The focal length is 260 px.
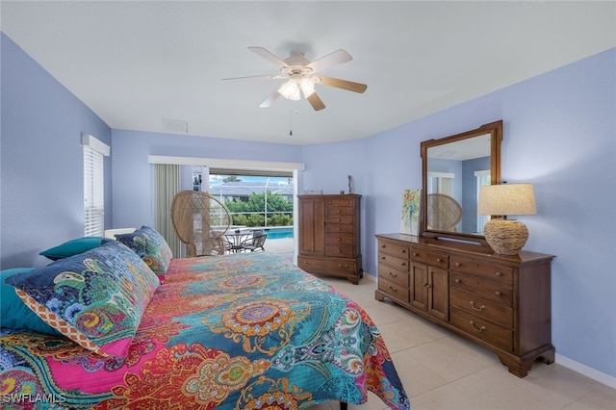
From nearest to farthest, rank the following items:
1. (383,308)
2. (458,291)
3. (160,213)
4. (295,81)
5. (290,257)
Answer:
(295,81), (458,291), (383,308), (160,213), (290,257)

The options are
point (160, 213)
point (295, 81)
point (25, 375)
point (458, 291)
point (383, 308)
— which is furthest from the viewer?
point (160, 213)

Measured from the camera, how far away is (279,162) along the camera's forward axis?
16.0ft

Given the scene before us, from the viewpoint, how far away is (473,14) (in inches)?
61.2

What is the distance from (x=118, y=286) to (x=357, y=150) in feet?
13.4

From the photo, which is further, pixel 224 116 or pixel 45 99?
pixel 224 116

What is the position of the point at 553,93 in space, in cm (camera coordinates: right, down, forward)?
(210, -95, 220)

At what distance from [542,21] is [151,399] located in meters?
2.93

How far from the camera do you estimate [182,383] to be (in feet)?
3.71

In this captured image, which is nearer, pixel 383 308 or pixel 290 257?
pixel 383 308

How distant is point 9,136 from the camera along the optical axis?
166 centimetres

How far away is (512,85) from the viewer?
2.47 m

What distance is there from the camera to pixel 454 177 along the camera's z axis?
3.04 metres

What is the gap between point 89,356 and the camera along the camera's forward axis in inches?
42.4

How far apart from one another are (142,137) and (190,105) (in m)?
1.57

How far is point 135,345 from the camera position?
1.16 metres

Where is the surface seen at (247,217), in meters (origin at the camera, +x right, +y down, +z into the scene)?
(-2.21, 0.48, 9.48)

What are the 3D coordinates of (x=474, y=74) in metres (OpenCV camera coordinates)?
(1.48, -1.15, 2.28)

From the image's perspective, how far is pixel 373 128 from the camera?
3984 mm

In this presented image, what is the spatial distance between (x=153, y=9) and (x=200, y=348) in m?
1.87

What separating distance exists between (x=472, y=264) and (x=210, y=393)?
2.30 m

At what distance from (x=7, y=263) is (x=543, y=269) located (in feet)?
12.8

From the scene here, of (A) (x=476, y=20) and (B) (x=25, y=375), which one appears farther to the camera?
(A) (x=476, y=20)
